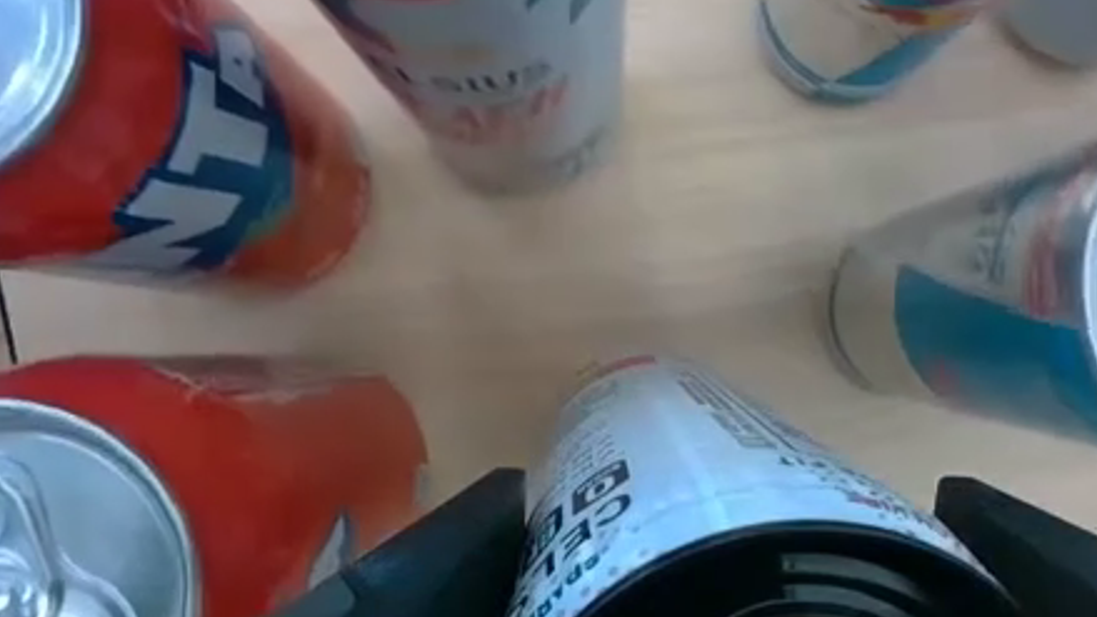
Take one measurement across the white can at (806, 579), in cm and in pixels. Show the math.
Actual size ~ 4.7 cm
Opposite edges: (520, 583), (990, 578)
Size in pixels = sqrt((990 - 520)**2 + (583 - 578)**2) = 470 px
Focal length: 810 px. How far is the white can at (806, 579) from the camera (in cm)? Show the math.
Depth = focal length * actual size / size in pixels = 810 * 4.7 / 470 = 8.1 cm
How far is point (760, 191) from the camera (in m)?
0.237
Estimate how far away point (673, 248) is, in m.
0.235
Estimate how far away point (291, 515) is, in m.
0.134
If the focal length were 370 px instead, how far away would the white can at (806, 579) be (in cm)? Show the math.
Depth = focal length * actual size / size in pixels = 370 * 4.7 / 470 = 3.7 cm
